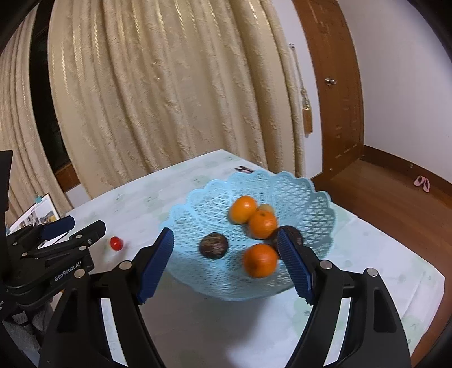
If this photo were rotated 180 degrees, would the orange fruit at <259, 258> end up to the left or right of the tomato at <116, 244>?
left
If every pixel's y were replaced by height minus y, which side would the blue basket at <303, 209> land on, right or left?
right
If a pan meant to centre the tomato at <116, 244> went the wrong way, which edge of the view would the tomato at <116, 244> drift toward, right or left?
left
